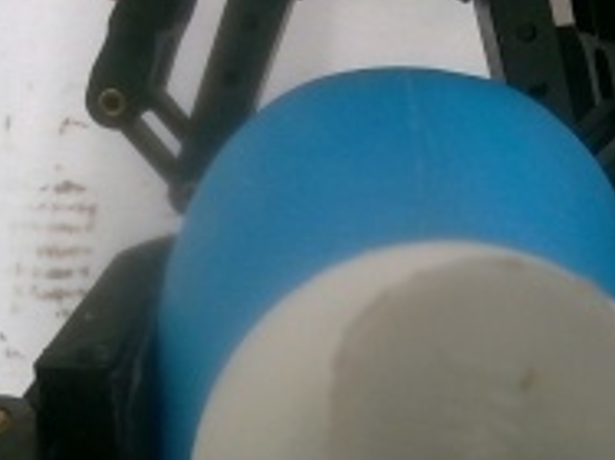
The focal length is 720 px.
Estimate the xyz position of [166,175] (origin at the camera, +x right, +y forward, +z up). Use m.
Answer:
(-0.028, 0.140, 0.011)

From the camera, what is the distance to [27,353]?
0.372 m

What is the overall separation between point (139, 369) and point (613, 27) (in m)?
0.097

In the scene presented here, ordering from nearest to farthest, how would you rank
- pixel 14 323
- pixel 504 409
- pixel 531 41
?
pixel 504 409
pixel 531 41
pixel 14 323

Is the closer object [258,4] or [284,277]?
[284,277]

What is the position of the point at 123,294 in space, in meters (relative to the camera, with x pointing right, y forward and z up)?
(-0.023, 0.088, -0.008)

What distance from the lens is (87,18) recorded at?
37.8 cm

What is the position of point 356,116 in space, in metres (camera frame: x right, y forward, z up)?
(0.005, 0.079, 0.012)

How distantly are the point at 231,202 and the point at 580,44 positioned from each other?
87 millimetres

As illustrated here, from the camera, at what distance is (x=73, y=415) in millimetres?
72

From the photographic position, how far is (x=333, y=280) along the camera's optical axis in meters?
0.061

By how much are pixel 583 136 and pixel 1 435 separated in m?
0.110

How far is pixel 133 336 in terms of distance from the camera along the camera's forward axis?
7.9 centimetres

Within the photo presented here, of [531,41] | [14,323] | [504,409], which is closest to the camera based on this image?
[504,409]

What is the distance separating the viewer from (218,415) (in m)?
0.061

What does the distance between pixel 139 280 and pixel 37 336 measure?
12.15 inches

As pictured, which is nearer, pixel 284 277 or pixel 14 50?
pixel 284 277

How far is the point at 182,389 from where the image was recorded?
0.076 m

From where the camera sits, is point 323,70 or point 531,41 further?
point 323,70

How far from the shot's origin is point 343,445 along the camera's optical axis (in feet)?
0.181

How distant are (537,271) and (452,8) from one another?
1.128ft

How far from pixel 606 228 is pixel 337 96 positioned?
33mm

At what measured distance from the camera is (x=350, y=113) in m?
0.079
